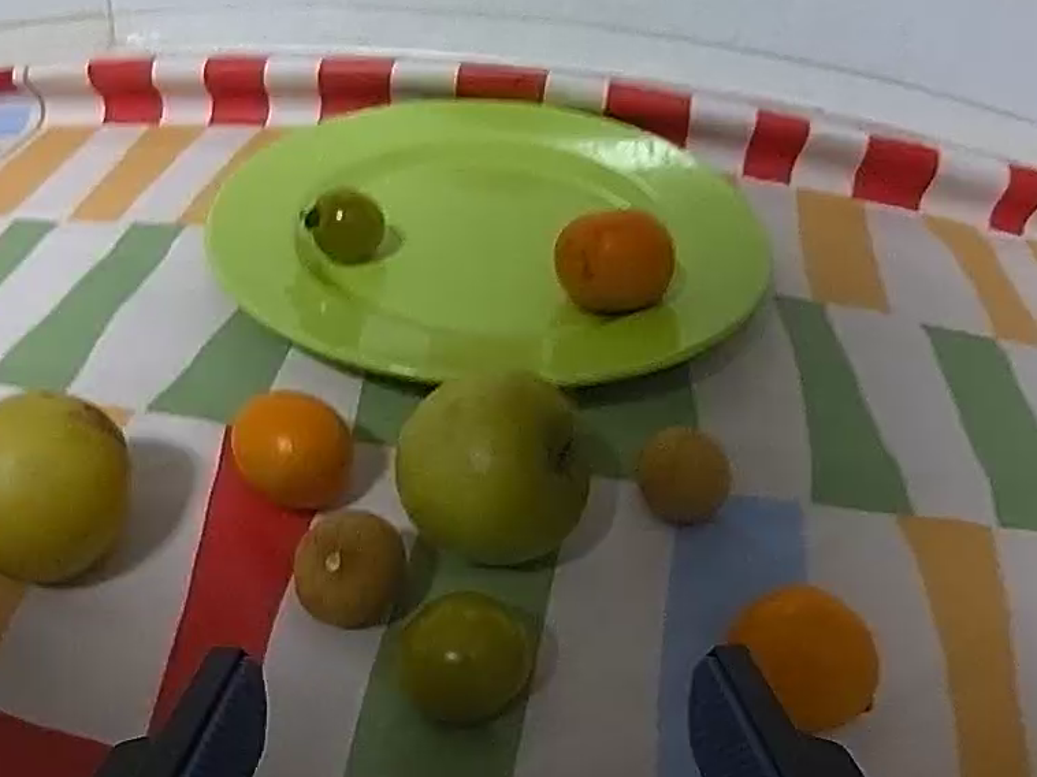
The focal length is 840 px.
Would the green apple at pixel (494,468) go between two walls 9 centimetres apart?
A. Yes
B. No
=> A.
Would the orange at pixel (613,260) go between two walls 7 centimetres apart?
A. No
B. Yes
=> B.
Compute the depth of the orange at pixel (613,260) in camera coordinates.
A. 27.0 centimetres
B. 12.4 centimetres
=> A.
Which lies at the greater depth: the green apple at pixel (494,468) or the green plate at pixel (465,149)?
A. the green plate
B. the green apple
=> A.
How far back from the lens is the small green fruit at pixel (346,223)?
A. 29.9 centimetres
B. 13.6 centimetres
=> A.
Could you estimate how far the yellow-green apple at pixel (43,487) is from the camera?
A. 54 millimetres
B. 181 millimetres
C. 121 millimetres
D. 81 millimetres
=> B.
